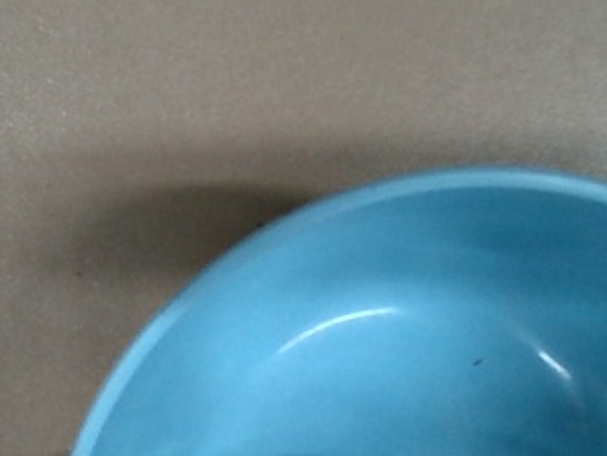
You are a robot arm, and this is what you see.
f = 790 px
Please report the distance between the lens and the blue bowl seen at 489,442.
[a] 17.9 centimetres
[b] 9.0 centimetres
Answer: a
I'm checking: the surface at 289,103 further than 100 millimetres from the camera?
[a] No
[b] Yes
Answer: b
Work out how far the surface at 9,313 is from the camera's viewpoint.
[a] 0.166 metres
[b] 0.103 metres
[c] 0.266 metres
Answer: a
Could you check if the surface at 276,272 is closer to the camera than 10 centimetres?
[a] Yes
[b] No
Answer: b
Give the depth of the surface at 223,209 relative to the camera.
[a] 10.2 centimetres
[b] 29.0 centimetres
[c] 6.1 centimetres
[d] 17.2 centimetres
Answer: d
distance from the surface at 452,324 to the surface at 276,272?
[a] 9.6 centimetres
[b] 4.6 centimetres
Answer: b
